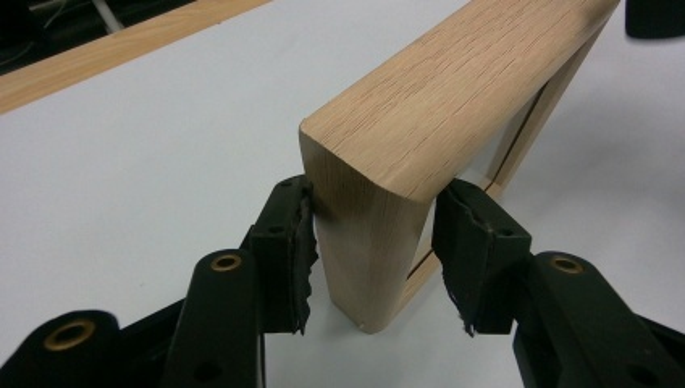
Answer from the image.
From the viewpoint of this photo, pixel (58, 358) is 2 inches away.
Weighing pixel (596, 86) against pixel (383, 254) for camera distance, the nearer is pixel (383, 254).
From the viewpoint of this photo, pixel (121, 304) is 7 inches away.
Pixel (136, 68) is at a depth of 12 inches.
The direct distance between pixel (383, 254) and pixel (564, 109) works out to 9 inches.
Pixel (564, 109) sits 10 inches from the camera.
